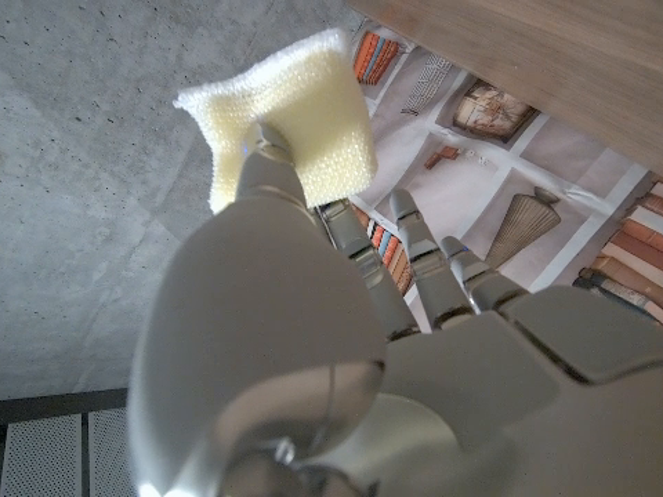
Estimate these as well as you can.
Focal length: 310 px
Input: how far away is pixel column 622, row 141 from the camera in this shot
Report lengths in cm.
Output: approximately 35.7 cm
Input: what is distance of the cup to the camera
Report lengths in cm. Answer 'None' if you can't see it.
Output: None
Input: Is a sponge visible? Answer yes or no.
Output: yes
